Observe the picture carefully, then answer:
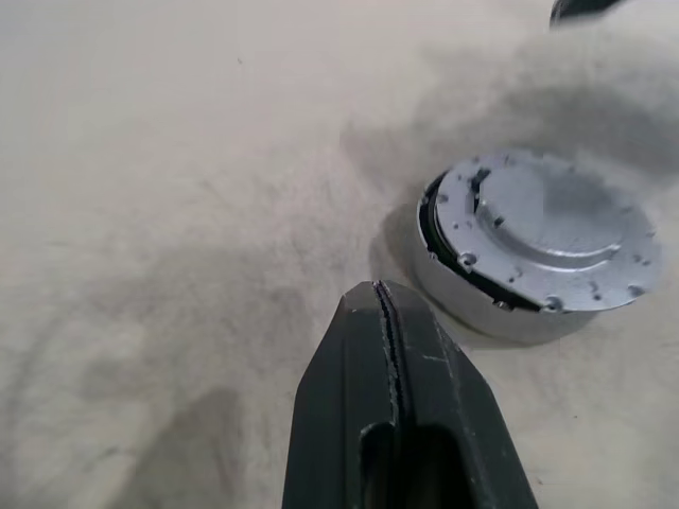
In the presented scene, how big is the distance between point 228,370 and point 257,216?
0.092 meters

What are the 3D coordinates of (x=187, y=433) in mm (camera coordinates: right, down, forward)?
(-61, 70, 163)

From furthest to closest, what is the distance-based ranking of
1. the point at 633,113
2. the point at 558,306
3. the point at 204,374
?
the point at 633,113 → the point at 204,374 → the point at 558,306

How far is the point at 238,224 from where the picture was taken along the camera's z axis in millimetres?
234

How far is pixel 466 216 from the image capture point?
0.182 meters

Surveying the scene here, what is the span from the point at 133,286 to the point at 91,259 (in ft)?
0.110

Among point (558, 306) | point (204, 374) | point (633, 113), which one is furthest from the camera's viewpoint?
point (633, 113)

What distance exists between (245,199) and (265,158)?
3.8cm

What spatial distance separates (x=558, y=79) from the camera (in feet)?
1.080

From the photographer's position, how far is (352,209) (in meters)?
0.240

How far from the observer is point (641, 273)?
167 mm

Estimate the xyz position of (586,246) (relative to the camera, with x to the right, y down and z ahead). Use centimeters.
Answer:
(9.8, -0.4, 16.7)

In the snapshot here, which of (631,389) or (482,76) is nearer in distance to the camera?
(631,389)

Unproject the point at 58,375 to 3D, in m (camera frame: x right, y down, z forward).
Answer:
(-0.123, 0.052, 0.179)

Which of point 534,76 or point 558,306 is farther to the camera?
point 534,76

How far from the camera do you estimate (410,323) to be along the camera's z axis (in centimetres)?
7.5

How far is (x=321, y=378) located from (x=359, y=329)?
0.039 feet

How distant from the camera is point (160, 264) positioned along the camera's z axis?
0.217 m

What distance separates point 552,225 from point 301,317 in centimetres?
11.6

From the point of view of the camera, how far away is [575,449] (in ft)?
0.516

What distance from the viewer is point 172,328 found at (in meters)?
0.193

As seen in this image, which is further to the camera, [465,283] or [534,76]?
[534,76]

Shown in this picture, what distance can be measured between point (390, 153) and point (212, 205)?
0.383ft
